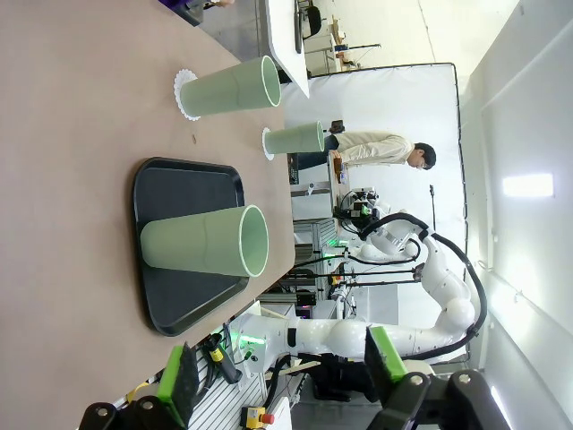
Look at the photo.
- Is the spot at (229, 314) or is the spot at (276, 142) the farther one from the camera?
- The spot at (276, 142)
- Compute the depth of the spot at (453, 47) in camera coordinates. (in cm)
- 318.7 centimeters
- Is it the case that the spot at (424, 102) is closer to the camera than the spot at (205, 283)? Write 1 for yes and 0 for no.
- 0
- i need the depth for the spot at (548, 108)
(in cm)
- 201.4 centimeters
- In this picture, how far from the camera is the spot at (128, 232) in cm?
- 39.4 centimeters
- Next, the distance between the spot at (424, 102) and the spot at (276, 142). (in cm)
- 280.5 centimeters
